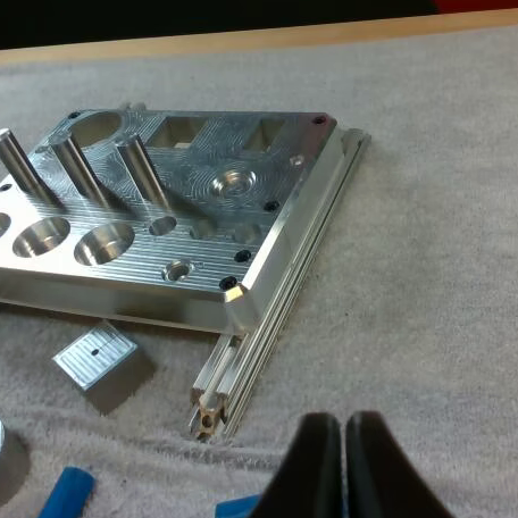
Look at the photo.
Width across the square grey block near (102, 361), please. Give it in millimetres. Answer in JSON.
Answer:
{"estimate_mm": 39}
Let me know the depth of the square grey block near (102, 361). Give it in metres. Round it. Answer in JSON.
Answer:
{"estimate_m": 0.42}
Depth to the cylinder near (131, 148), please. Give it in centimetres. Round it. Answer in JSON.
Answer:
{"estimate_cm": 45}
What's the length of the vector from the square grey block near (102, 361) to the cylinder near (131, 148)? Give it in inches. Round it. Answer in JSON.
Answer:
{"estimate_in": 5}
